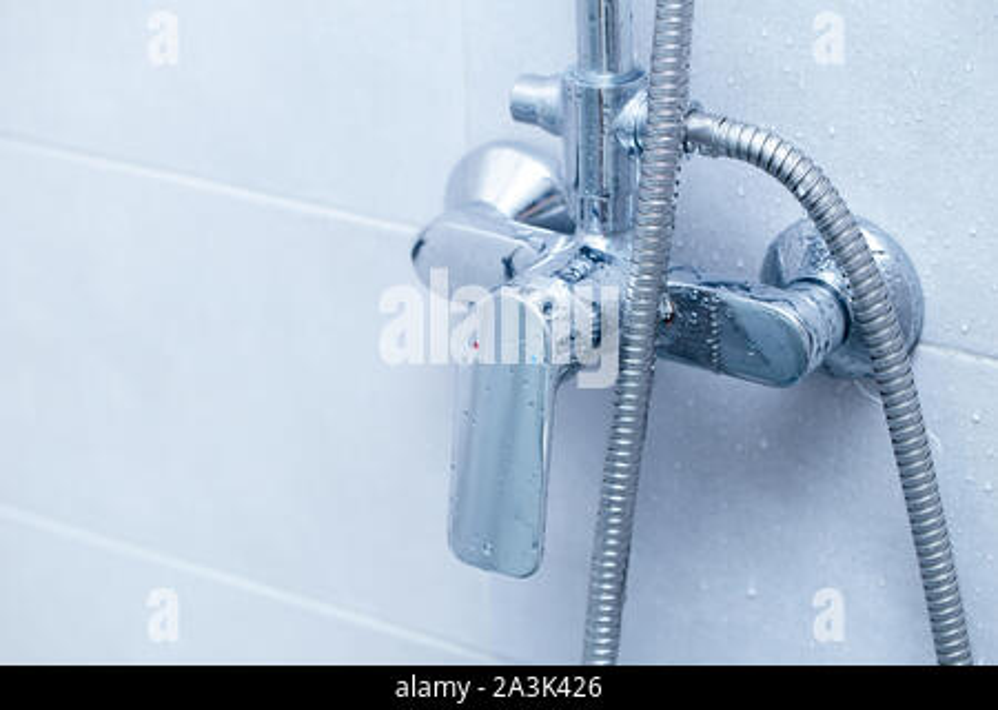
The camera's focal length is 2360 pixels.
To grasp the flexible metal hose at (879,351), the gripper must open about 1.4cm.
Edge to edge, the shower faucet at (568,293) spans 19.4cm.
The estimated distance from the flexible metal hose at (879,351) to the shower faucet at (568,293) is 13.1cm.
